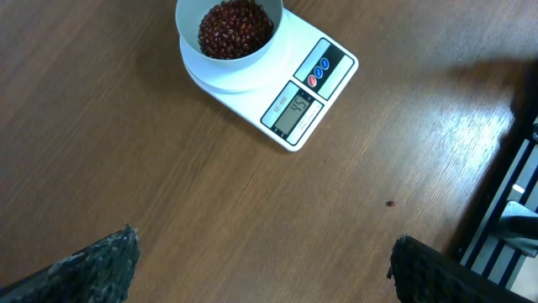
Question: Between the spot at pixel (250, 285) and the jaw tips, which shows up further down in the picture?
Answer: the spot at pixel (250, 285)

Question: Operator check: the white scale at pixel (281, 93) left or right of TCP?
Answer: right

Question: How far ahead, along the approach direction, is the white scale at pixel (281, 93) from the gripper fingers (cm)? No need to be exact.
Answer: 28 centimeters

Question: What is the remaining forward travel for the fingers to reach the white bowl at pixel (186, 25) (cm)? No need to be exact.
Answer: 28 centimeters

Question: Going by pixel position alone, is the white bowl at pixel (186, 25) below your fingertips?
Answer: no

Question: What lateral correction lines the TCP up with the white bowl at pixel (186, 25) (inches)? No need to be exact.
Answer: left 4 inches

